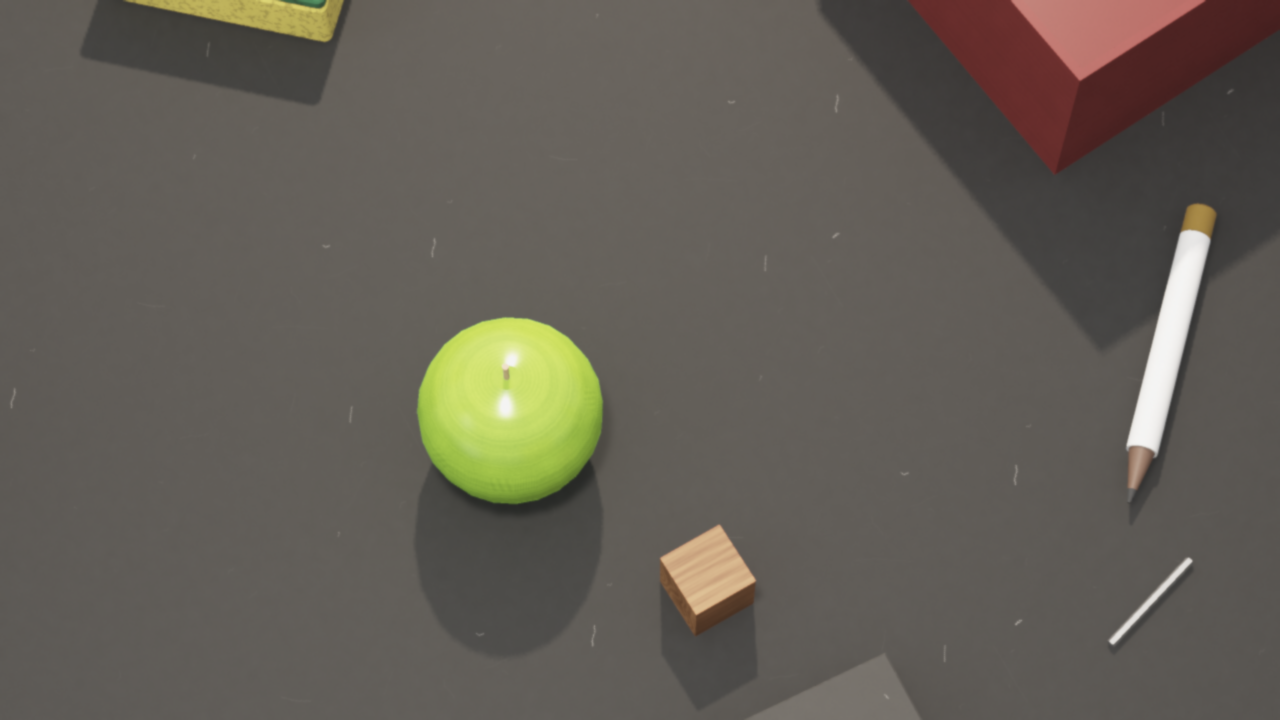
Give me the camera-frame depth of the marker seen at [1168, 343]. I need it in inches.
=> Roughly 46.6 in
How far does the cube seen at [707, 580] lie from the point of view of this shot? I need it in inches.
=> Roughly 44.5 in
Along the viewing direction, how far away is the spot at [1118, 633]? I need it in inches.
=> Roughly 45.1 in
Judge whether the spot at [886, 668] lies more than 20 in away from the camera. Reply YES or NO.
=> YES
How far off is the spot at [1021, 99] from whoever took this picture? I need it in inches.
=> Roughly 47.8 in
